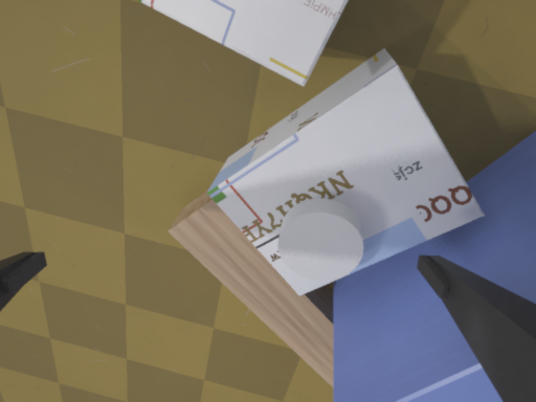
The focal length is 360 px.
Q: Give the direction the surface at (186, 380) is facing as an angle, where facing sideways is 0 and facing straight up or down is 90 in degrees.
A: 90 degrees
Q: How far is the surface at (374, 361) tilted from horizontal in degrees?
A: 90 degrees
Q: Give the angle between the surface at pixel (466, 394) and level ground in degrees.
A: 0 degrees
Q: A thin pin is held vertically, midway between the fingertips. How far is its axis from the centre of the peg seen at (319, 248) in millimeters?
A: 25 mm
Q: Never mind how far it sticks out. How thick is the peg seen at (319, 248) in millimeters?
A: 27 mm
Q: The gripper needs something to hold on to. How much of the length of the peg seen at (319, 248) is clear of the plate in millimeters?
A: 9 mm
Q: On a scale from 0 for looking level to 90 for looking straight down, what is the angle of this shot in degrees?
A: 58 degrees
